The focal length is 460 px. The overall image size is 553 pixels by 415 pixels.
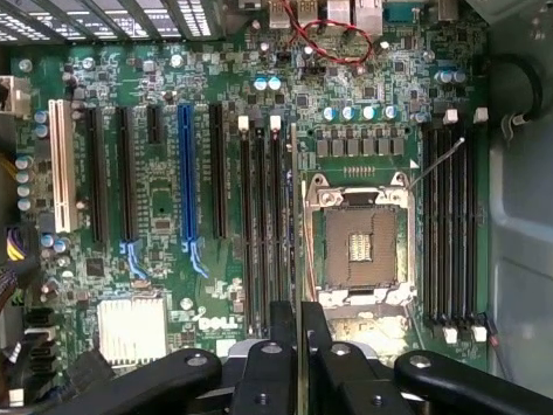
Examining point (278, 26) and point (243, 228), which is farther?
point (243, 228)

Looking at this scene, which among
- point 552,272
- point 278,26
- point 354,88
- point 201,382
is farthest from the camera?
point 354,88

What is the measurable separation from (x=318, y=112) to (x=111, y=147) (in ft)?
0.465

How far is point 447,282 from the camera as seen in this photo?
32.8 cm

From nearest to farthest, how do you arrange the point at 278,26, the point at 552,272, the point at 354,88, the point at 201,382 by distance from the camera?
the point at 201,382, the point at 552,272, the point at 278,26, the point at 354,88

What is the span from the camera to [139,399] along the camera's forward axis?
8.8 cm

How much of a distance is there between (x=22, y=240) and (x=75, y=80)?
11.0 cm

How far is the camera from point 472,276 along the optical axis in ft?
1.077

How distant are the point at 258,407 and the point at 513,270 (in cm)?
26.8

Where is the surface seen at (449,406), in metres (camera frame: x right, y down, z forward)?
(0.036, 0.041, 0.099)

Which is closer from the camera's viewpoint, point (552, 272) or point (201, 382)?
point (201, 382)

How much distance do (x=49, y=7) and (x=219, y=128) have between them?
0.120 metres

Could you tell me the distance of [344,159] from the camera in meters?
0.315

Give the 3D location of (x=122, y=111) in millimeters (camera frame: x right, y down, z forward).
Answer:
(-101, -63, 294)

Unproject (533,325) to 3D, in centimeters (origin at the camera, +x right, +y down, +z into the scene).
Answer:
(15.5, 7.1, 28.4)

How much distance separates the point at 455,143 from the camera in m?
0.314

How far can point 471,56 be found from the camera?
314 mm

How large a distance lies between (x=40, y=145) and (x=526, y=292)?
326mm

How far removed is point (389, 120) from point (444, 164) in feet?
0.157

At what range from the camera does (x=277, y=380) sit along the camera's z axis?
0.316 feet

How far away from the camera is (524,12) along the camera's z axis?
9.46 inches

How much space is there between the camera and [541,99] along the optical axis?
0.872 feet

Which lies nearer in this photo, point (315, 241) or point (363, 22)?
point (363, 22)
